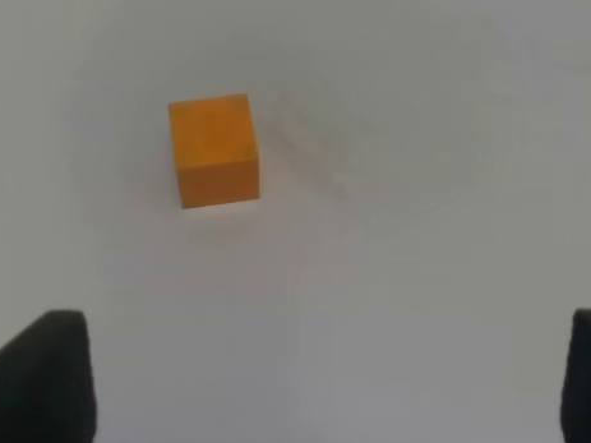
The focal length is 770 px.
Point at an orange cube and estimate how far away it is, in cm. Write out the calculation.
Pixel: (215, 151)
Endpoints: (209, 99), (222, 203)
Size in the image = √((222 - 209)² + (203 - 99)²) = 105 px
Actual size ≈ 5.3 cm
Distance = focal length × actual size / size in the image = 770 × 5.3 / 105 = 38.9 cm
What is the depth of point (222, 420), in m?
0.33
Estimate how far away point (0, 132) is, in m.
0.41
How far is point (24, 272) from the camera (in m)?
0.36
